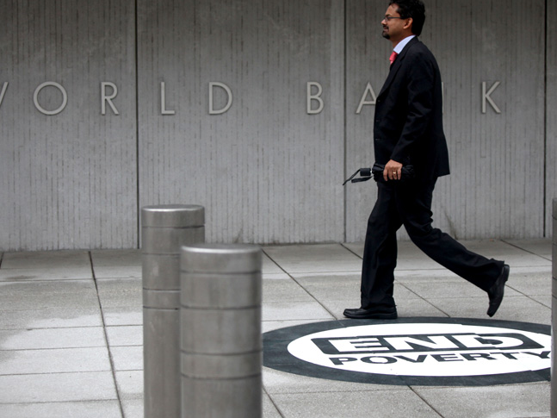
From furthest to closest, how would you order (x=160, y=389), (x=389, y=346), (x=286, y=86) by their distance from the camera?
(x=286, y=86) → (x=389, y=346) → (x=160, y=389)

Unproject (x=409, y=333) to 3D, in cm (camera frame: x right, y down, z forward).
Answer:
(79, 75, 621)

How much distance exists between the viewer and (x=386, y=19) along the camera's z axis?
22.1ft

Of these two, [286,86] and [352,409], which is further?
[286,86]

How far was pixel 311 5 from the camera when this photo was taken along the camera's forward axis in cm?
978

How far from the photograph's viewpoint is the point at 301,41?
9789 millimetres

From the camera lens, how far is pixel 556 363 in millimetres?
4227

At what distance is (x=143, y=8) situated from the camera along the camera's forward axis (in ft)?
31.3

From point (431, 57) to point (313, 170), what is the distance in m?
3.44

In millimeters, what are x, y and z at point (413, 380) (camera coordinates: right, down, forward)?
(683, 865, 5213)

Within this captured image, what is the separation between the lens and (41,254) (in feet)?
31.1

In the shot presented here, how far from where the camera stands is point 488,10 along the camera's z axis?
32.8 feet

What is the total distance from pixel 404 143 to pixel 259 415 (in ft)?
11.6

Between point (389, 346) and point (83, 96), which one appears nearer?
point (389, 346)

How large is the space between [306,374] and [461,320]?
1667 millimetres

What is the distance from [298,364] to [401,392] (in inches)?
28.2

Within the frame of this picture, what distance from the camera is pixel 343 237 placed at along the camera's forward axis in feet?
32.9

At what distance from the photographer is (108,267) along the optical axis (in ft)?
28.8

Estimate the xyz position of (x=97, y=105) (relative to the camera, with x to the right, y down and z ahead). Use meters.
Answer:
(-1.66, -0.95, 9.58)

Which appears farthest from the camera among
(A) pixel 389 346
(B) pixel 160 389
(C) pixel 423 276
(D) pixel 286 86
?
(D) pixel 286 86

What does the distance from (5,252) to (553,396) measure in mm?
6439

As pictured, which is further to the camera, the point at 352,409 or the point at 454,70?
the point at 454,70

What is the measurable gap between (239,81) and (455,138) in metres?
2.17
